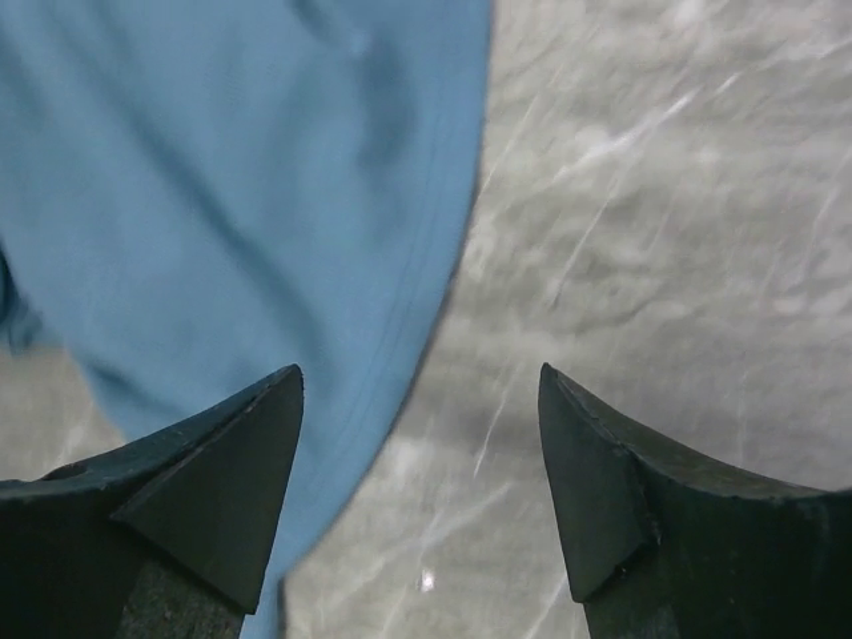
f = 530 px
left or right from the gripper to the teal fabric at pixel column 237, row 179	left
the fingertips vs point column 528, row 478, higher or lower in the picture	higher
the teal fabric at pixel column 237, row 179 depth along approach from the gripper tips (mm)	95
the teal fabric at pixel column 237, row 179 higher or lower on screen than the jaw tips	higher
